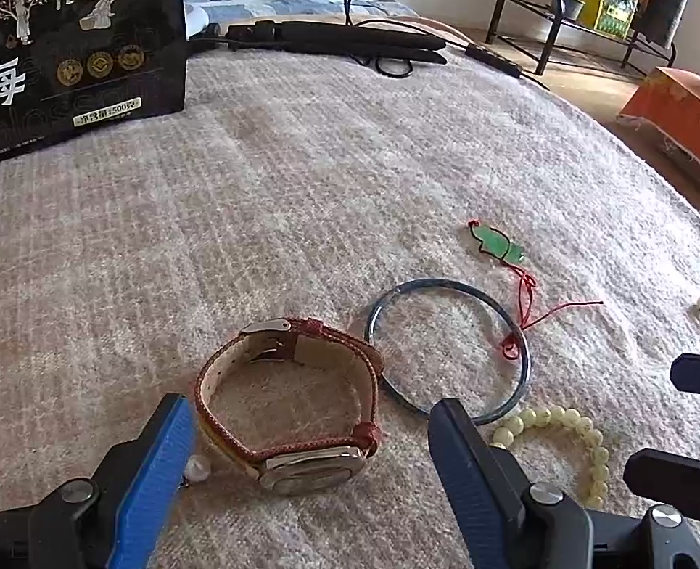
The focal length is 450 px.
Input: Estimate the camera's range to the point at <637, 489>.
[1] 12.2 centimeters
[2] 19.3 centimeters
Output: [1] 12.2 centimeters
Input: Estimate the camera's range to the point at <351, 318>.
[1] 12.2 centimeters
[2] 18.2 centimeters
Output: [2] 18.2 centimeters
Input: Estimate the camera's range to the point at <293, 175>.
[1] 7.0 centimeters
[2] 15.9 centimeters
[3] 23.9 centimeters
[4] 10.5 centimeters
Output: [3] 23.9 centimeters
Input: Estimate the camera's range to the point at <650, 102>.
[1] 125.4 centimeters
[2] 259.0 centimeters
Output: [1] 125.4 centimeters
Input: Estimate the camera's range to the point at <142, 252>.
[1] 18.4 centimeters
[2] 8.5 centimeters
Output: [1] 18.4 centimeters
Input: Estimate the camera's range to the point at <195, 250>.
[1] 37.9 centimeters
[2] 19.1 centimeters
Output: [2] 19.1 centimeters
